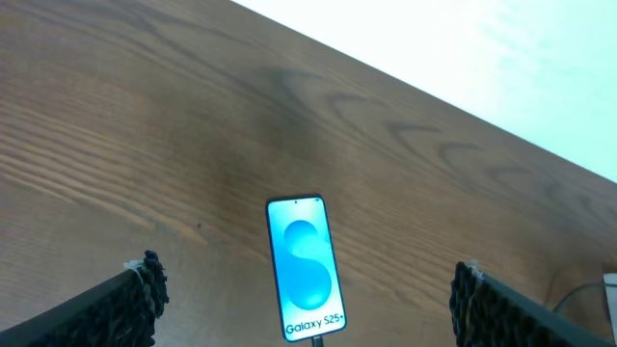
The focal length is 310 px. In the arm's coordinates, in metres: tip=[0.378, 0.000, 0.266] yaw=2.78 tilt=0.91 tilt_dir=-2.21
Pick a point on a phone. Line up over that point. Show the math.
Phone: pixel (309, 294)
Spot straight below the gripper: (221, 299)
Gap right in the image ≈ 0.097 m
Gap up in the image ≈ 0.008 m
Image right, in the arm's axes = (cos(yaw), sin(yaw)) = (cos(2.78), sin(2.78)) = (-0.935, 0.354)
Image up, in the arm's axes = (-sin(yaw), cos(yaw)) = (-0.354, -0.935)
Move = gap right × image right + gap up × image up = 0.097 × (-0.935, 0.354) + 0.008 × (-0.354, -0.935) = (-0.094, 0.027) m
New position = tip + move = (0.378, 0.000) + (-0.094, 0.027) = (0.284, 0.027) m
Distance to move = √((-0.094)² + 0.027²) = 0.098 m
Already lined up (within 0.02 m)? 0.098 ≥ 0.02, so no
